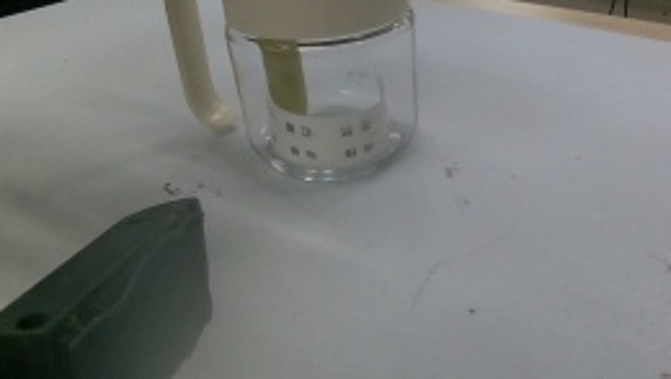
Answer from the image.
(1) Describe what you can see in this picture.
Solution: A clear container with a cream top and a cream handle stands on a pale surface, with a white part and a yellowish-green strip visible in it. A dark grey-green piece, probably part of the gripper, comes in from the lower left. There are a few small dark marks and faint scratches on the surface.
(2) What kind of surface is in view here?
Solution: A pale, marked tabletop.
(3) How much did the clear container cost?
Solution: I can't tell its price from the photo.
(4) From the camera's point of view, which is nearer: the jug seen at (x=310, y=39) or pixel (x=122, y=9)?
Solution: It looks like the jug seen at (x=310, y=39) is nearer.
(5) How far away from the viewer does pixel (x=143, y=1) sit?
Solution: Estimated at 0.549 m.
